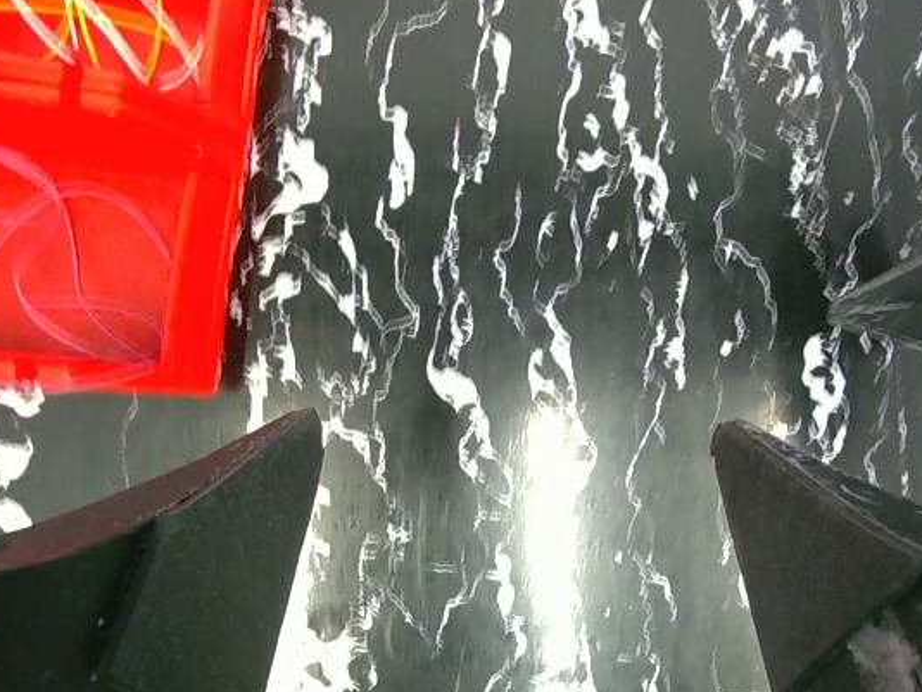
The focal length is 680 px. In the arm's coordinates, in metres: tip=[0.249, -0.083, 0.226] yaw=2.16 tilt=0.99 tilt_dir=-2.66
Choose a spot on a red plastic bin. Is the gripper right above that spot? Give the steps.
Red plastic bin: pixel (119, 35)
Spot straight below the gripper: (455, 426)
Gap right in the picture: about -0.178 m
Gap up in the picture: about 0.197 m
Picture right, in the arm's axes = (cos(yaw), sin(yaw)) = (cos(2.16), sin(2.16)) = (-0.556, 0.831)
Picture up, in the arm's axes = (-sin(yaw), cos(yaw)) = (-0.831, -0.556)
Move = gap right * picture right + gap up * picture up = -0.178 * (-0.556, 0.831) + 0.197 * (-0.831, -0.556) = (-0.065, -0.257) m
Goal = tip + move = (0.249, -0.083) + (-0.065, -0.257) = (0.184, -0.340) m
Length of the move = sqrt((-0.065)^2 + (-0.257)^2) = 0.265 m
Lined up (within 0.02 m)? 0.265 >= 0.02, so no
